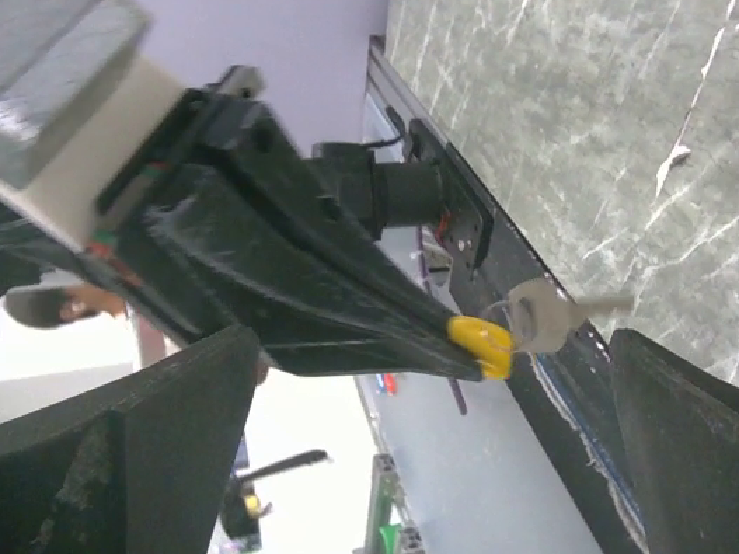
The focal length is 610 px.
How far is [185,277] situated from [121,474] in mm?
102

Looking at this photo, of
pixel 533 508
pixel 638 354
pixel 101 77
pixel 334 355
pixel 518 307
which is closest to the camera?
pixel 638 354

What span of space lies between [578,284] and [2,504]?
1.191 ft

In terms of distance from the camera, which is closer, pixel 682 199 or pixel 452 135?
pixel 682 199

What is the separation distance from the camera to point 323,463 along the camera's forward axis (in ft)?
9.304

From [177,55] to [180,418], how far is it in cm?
71.8

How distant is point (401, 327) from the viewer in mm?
208

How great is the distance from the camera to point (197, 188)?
0.176m

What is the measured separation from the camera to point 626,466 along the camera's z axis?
35.5cm

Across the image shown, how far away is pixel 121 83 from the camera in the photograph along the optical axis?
6.73 inches

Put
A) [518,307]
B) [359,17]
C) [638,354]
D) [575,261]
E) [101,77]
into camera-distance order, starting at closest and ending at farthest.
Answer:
1. [638,354]
2. [101,77]
3. [518,307]
4. [575,261]
5. [359,17]

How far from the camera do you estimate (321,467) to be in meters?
2.820

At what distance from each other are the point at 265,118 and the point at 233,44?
0.621 m

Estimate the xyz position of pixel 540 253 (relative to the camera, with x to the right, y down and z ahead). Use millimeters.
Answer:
(125, -17, 431)

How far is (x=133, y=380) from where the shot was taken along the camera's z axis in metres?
0.110

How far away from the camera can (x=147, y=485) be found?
0.103 metres

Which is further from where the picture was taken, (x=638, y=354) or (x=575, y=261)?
(x=575, y=261)

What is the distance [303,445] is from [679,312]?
2.760 meters

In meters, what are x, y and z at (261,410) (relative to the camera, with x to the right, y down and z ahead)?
(-0.511, 0.648, 3.083)

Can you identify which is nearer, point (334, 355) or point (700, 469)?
point (700, 469)

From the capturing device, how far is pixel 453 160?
56.3cm

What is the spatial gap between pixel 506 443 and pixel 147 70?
0.426 meters

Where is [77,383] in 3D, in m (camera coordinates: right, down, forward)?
(-1.494, 0.551, 3.400)
